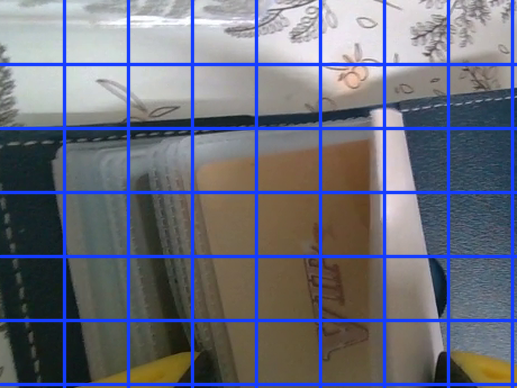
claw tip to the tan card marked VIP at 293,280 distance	2.1 centimeters
